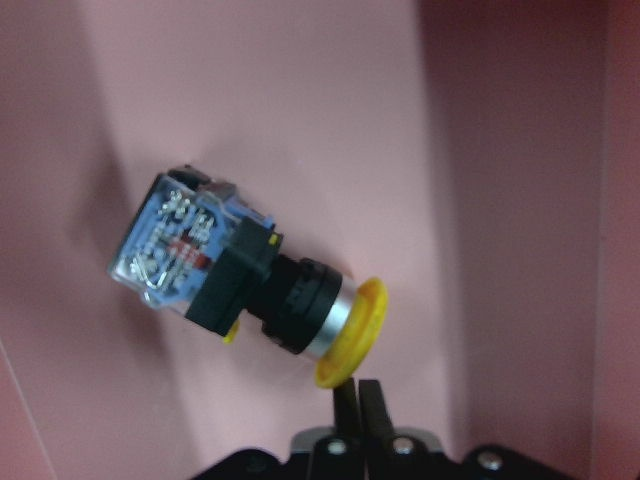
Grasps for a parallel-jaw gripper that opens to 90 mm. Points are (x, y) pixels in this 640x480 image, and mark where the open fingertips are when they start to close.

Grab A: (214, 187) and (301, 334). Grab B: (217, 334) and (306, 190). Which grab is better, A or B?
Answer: B

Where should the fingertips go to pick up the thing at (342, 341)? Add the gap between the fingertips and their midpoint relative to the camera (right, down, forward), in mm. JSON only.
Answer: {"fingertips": [[196, 360], [329, 159]], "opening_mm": 82, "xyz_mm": [-20, 8, 152]}

